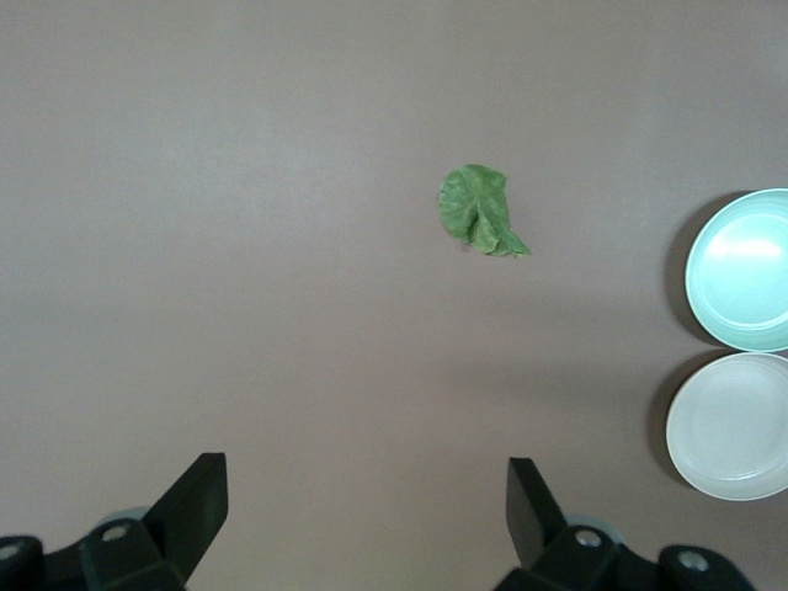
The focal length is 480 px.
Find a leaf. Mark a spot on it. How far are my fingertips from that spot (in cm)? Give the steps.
Where the fingertips would meet: at (367, 481), depth ≈ 16.4 cm
Leaf: at (472, 197), depth ≈ 59.1 cm
Ahead = object depth - fingertip depth = 59.1 - 16.4 = 42.7 cm
Right of the fingertips ≈ 10.2 cm
Down from the fingertips ≈ -19.0 cm
Distance = √(ahead² + right² + down²) = √(42.7² + 10.2² + (-19.0)²) = 47.8 cm
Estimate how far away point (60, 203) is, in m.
0.614
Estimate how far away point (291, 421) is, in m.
0.645
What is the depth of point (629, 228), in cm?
59.4
